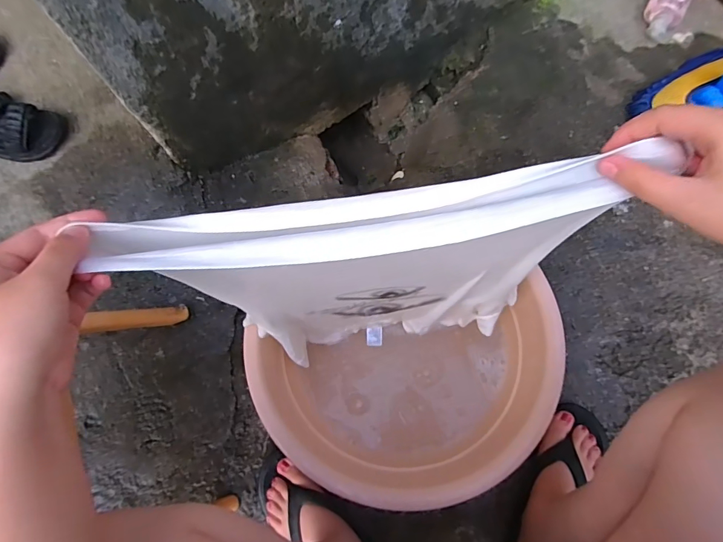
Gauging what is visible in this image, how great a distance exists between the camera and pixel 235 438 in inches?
27.66

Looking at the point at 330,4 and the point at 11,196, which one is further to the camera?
the point at 11,196

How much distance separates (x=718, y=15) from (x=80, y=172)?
4.082 ft

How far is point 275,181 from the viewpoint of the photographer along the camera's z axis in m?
0.82

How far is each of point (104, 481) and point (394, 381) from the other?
1.626ft

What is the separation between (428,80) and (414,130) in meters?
0.11

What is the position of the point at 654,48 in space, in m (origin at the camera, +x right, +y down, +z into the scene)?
(0.576, -0.438, 0.820)

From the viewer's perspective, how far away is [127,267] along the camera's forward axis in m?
0.28

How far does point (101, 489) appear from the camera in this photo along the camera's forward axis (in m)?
0.67

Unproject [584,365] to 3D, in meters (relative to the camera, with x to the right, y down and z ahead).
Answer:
(0.368, 0.156, 0.687)

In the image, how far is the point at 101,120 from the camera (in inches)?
30.02

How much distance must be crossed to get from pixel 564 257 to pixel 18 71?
104.0 centimetres

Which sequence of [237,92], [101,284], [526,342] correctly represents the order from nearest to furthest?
[101,284] < [526,342] < [237,92]

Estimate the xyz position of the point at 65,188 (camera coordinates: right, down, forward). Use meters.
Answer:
(-0.527, -0.147, 0.743)

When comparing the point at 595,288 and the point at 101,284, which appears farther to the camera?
the point at 595,288

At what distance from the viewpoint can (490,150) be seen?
82.4 cm

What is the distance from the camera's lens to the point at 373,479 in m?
0.55

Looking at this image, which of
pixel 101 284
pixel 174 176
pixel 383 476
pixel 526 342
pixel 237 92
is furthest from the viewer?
pixel 174 176

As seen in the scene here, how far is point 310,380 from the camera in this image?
26.42 inches

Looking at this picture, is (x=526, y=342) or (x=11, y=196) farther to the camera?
(x=11, y=196)

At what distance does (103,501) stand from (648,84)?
1.20m

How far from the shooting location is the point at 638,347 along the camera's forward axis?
2.212 feet

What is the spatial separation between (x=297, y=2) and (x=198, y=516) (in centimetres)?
65.9
